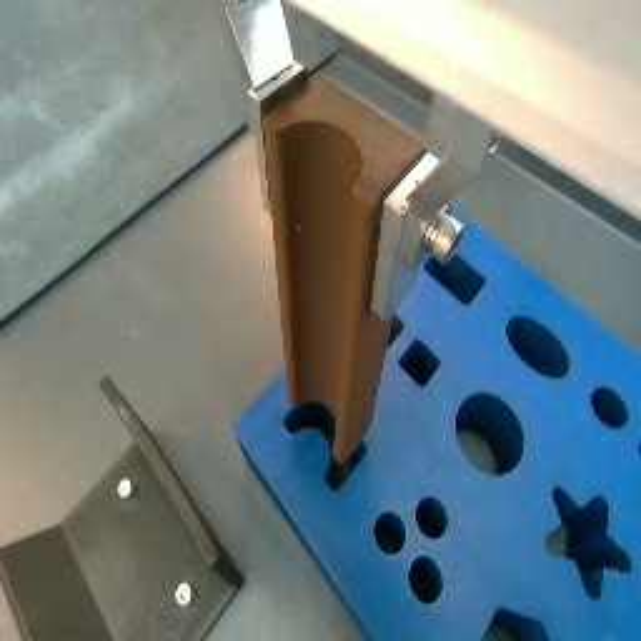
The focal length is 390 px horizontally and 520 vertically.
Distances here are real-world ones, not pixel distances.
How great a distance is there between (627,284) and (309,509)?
33.6 centimetres

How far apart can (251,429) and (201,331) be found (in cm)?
12.3

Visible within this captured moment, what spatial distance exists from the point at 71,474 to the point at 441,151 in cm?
33.2

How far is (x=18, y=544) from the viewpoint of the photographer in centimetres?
26.0

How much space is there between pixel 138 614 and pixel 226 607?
0.190 feet

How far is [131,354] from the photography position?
354 mm

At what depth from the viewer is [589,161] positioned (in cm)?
6.6

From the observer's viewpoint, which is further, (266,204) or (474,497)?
(474,497)

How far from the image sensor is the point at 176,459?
31.0 cm

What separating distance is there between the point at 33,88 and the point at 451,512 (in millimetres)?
469

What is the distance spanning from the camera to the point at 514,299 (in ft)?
0.977

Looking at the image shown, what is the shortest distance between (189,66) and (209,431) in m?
0.323

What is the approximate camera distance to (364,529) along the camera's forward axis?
23.4cm

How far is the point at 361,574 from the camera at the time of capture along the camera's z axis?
0.223 m

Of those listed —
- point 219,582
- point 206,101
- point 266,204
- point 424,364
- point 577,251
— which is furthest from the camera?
point 206,101

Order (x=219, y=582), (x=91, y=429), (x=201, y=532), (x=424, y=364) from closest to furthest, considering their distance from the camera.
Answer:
(x=201, y=532), (x=219, y=582), (x=424, y=364), (x=91, y=429)

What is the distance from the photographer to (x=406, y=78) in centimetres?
49.3

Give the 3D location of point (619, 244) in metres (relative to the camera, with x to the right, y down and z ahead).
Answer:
(0.299, -0.056, 0.378)

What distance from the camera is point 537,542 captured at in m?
0.226

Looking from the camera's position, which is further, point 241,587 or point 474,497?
point 241,587

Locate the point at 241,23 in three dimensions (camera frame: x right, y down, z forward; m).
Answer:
(-0.023, -0.070, 0.122)

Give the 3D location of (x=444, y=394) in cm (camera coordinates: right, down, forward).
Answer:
(9.0, 3.8, 26.8)

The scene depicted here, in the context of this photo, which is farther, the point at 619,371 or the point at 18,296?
the point at 18,296
